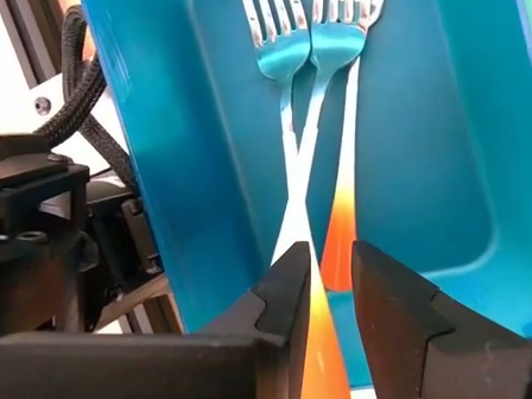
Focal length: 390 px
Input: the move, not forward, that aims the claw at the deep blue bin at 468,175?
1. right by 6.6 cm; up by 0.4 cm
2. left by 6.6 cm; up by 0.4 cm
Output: 1
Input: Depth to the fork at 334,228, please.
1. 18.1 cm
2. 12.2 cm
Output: 1
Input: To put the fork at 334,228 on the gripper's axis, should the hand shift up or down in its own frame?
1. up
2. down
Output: 2
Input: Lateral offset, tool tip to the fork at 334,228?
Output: right by 0.9 cm
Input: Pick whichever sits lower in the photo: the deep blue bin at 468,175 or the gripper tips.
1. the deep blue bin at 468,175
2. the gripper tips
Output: 2
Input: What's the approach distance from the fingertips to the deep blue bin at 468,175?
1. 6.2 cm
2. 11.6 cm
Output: 1
